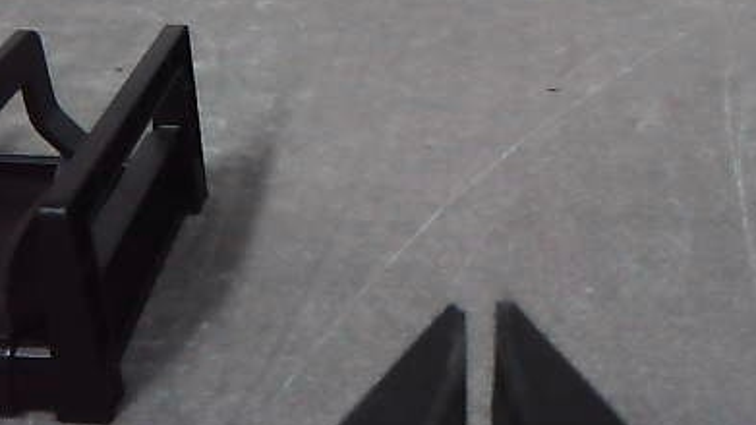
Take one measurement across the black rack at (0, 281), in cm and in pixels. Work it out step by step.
Actual size ≈ 13.1 cm
Opposite edges: (21, 409), (26, 31)
Size in pixels = sqrt((26 - 21)^2 + (409 - 31)^2) = 378 px
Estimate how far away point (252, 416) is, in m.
0.267
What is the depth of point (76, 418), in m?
0.260
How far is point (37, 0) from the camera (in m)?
0.514
